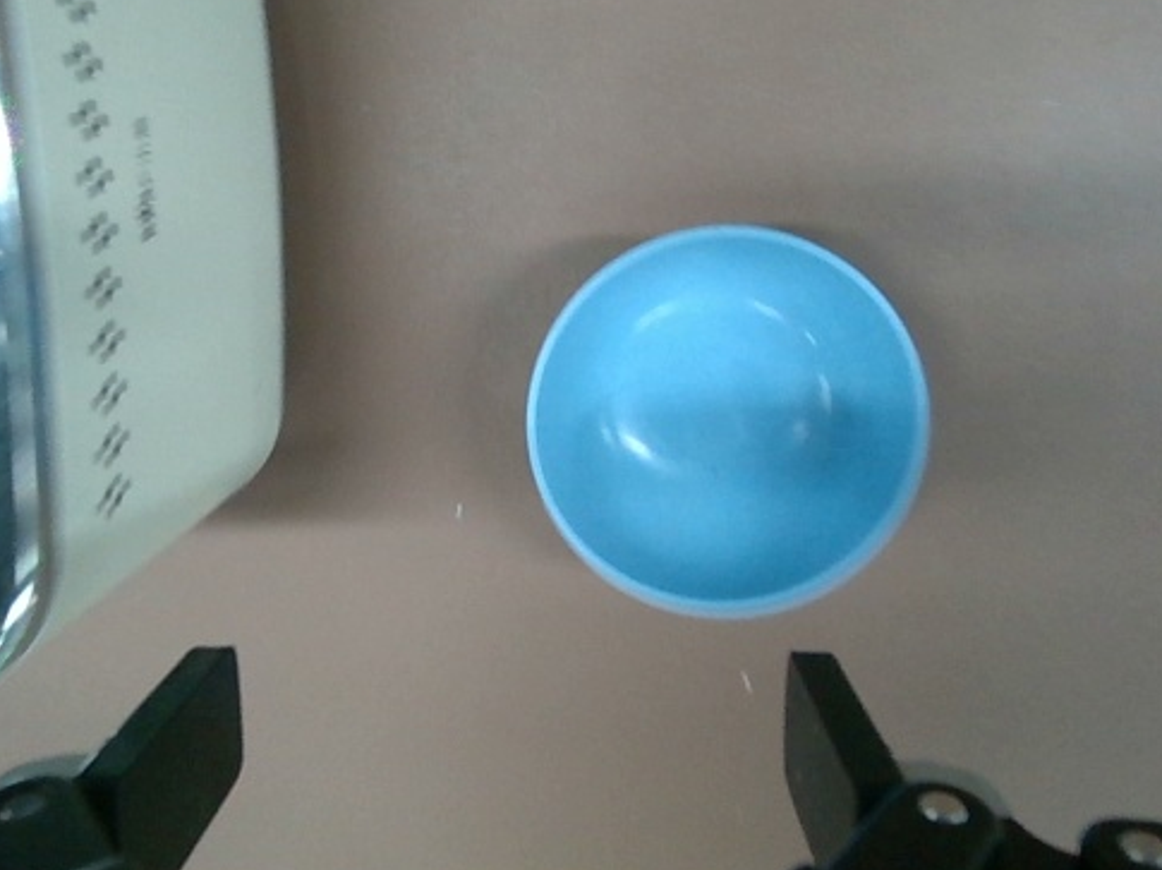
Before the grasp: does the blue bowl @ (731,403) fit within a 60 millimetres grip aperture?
No
